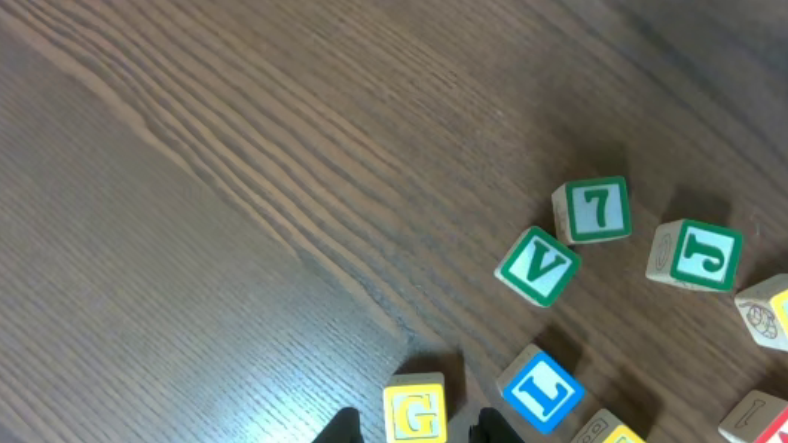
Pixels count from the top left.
If the green-lettered cube at [535, 271] slid into the yellow-faced cube at [414, 396], which way would the yellow-faced cube at [414, 396] get knocked from the camera's view, right or left?
[A] left [B] right
A

With x increasing rightward, is the step dx from the green-lettered cube at [535, 271] to the image centre positive?
[A] yes [B] no
B

